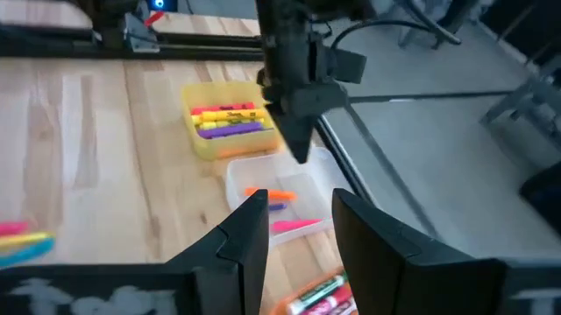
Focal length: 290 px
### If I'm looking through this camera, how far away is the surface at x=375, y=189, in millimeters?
Roughly 1767 millimeters.

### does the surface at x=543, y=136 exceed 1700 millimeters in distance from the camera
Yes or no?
Yes

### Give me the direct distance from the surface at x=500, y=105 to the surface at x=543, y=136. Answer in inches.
I'd say 28.0 inches.

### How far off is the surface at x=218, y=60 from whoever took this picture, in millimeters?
About 657 millimeters.

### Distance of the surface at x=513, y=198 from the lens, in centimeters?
Estimated at 213.3 centimeters.

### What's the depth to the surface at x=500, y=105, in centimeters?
Somewhere near 265.5 centimeters.

